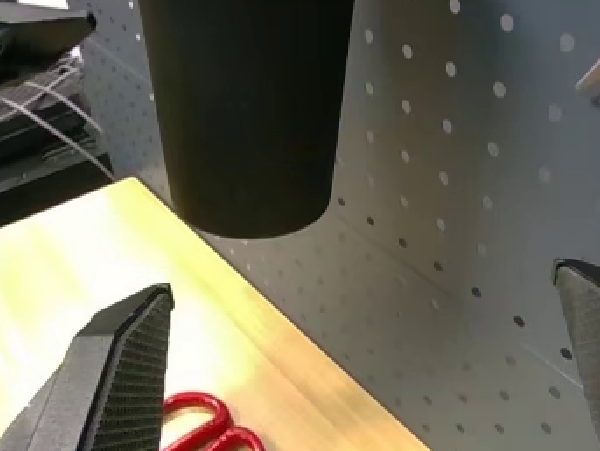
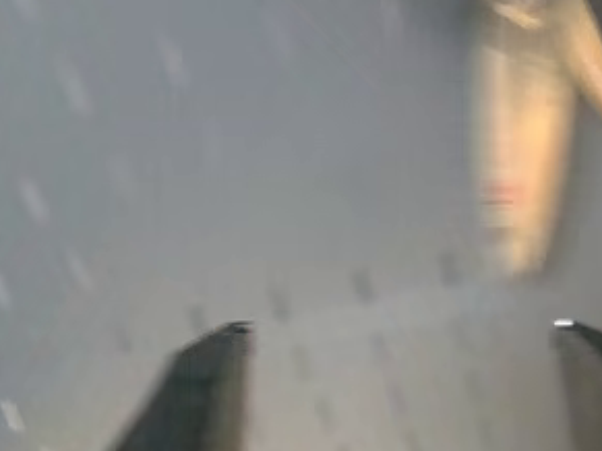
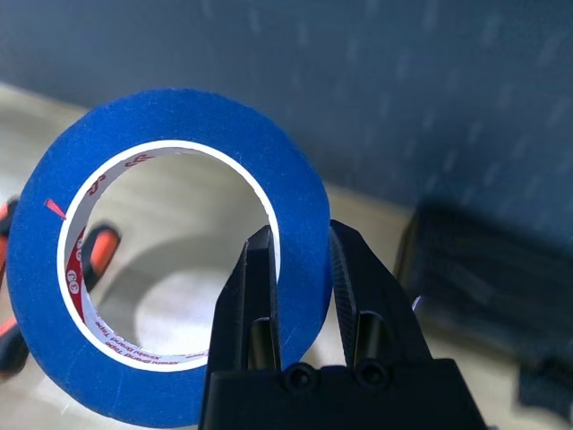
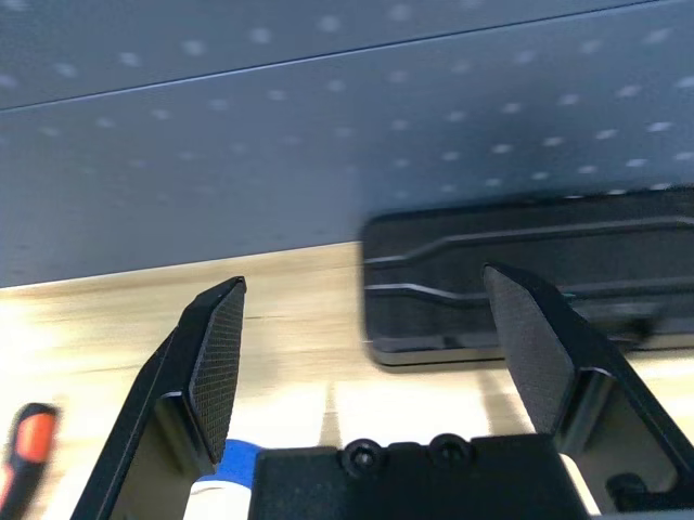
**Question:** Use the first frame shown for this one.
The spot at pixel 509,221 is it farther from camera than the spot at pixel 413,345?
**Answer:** No

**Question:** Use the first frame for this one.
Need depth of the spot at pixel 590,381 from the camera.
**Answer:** About 4.4 inches.

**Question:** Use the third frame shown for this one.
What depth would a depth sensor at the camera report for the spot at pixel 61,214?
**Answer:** I'd say 5.0 inches.

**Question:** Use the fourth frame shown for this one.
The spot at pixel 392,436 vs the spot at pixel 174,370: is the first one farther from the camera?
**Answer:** Yes

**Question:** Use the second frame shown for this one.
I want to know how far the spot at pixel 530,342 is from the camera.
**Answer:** Roughly 8.8 inches from the viewpoint.

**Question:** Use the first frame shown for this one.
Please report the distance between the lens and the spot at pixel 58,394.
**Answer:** 3.6 inches from the camera.

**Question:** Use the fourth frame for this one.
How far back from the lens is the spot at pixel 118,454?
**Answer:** The spot at pixel 118,454 sits about 2.7 inches away.

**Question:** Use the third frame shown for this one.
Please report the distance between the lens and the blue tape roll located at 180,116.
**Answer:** 5.2 inches, roughly.

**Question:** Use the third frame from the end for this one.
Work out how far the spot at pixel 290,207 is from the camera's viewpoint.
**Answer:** Looks like 7.9 inches.

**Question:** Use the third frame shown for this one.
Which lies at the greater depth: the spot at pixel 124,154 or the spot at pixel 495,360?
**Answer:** The spot at pixel 495,360.

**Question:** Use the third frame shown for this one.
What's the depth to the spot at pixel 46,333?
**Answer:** The camera is 4.8 inches from the spot at pixel 46,333.

